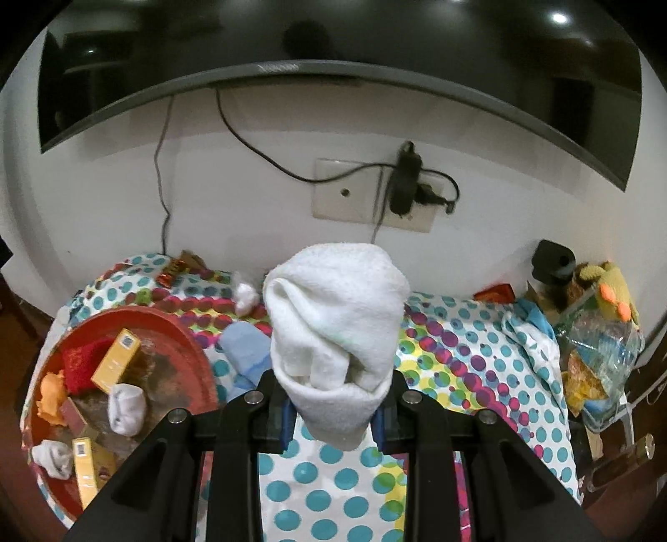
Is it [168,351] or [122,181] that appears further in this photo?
[122,181]

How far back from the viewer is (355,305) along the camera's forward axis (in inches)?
2.96

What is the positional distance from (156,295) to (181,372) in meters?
0.16

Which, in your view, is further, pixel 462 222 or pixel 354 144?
pixel 462 222

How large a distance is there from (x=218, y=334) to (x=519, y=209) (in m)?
0.48

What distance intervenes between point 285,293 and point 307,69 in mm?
195

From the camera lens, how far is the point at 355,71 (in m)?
0.16

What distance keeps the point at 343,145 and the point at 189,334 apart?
0.30 metres

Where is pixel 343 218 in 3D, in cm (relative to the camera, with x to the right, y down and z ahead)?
(1.6, -9.1, 35.5)

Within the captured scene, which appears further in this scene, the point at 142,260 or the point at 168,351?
the point at 142,260

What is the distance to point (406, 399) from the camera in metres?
0.08

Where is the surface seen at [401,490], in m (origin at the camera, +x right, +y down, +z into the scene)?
(0.071, 0.211, 0.193)

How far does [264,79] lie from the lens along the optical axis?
172 millimetres

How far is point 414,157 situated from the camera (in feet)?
0.82

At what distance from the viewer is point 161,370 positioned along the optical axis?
0.27 metres

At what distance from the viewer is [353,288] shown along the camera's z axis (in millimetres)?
77

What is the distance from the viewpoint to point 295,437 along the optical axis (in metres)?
0.24
